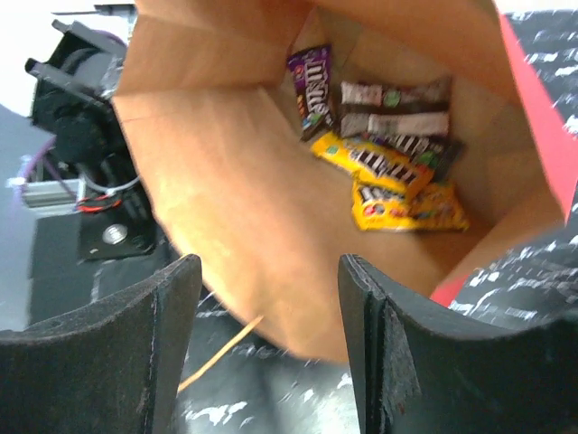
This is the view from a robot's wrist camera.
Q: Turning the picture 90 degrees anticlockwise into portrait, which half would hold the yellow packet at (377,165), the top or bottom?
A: top
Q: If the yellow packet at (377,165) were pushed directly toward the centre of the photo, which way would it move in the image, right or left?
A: left
